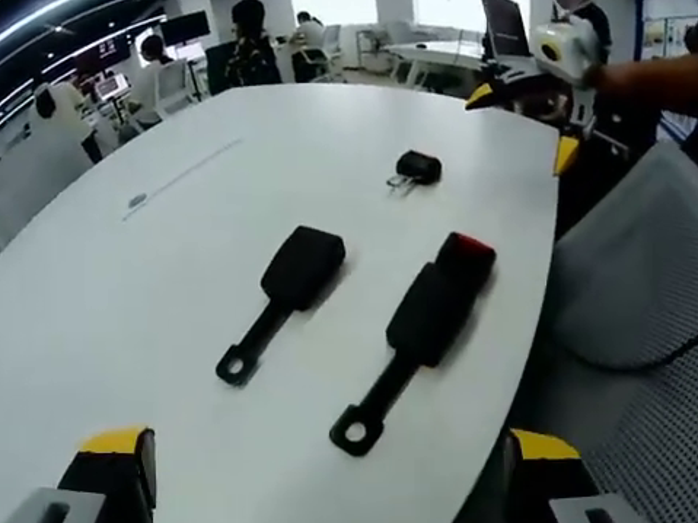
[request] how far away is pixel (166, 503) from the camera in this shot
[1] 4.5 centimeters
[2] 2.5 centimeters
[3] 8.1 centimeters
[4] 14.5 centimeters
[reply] 4
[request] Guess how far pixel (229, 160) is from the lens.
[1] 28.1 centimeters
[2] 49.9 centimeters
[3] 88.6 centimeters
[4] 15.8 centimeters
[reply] 2
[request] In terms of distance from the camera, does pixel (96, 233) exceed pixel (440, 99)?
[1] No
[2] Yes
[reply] 1
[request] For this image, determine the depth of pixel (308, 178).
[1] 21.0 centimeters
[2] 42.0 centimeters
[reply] 2
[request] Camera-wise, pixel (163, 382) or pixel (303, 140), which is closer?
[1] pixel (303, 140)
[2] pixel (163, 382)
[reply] 2
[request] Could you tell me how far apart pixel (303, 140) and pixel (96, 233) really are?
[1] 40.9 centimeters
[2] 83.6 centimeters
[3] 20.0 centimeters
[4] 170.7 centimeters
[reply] 1
